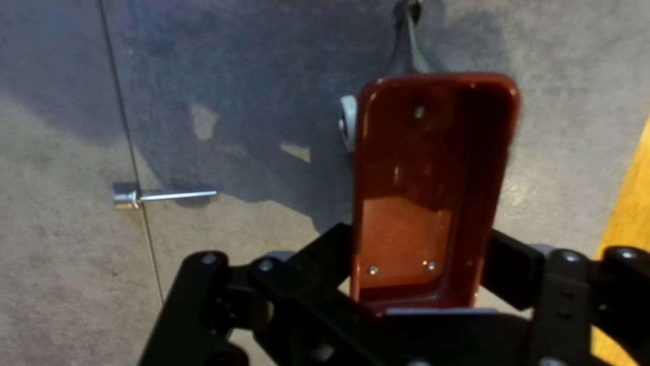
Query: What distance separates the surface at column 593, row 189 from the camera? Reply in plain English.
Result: That's 180mm.
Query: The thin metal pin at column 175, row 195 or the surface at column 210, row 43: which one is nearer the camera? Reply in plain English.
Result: That's the surface at column 210, row 43.
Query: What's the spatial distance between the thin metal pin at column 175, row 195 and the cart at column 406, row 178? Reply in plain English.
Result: 93mm
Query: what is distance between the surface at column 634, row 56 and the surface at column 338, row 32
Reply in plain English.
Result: I get 124mm.
